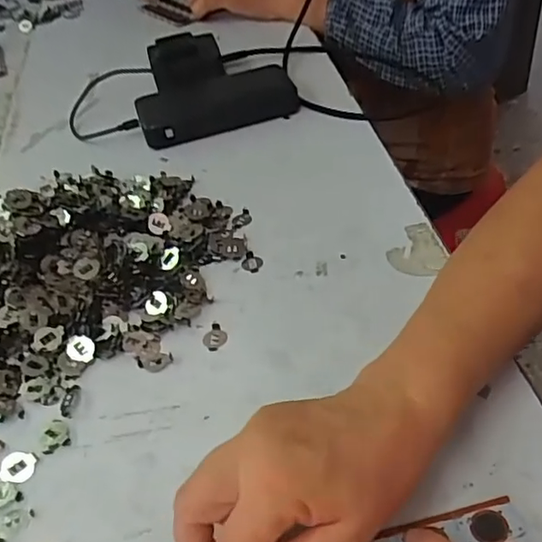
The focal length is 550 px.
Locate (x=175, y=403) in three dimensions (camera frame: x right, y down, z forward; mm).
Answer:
(-57, 86, 339)

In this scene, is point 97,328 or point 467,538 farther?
point 97,328

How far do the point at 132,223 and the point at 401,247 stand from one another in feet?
0.682

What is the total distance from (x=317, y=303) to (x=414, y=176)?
1.677 ft

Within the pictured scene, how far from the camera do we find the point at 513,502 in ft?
0.832

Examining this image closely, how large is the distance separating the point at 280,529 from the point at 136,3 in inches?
32.10

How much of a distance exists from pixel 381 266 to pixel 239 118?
258 mm

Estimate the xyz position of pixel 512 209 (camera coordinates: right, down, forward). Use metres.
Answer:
(0.138, -0.031, 0.315)

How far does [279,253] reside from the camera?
1.436 feet

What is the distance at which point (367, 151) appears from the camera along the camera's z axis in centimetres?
54.6

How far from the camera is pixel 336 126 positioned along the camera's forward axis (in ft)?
1.879

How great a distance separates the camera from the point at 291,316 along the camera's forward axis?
15.00 inches

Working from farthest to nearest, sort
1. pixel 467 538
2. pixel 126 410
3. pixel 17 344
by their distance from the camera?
pixel 17 344 > pixel 126 410 > pixel 467 538

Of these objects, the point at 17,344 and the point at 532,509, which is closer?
the point at 532,509

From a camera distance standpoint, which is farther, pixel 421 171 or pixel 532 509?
pixel 421 171

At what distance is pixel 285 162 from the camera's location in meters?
0.536

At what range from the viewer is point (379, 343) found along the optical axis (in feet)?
1.144

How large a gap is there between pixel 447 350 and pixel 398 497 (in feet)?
0.246

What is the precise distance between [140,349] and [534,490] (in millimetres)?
259

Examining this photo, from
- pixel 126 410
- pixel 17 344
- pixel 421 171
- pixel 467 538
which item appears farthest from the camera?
pixel 421 171

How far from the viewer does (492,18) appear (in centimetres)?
64.2

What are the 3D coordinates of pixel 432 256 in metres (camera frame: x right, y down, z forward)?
(0.120, -0.006, 0.406)

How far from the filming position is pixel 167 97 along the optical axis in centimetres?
59.9
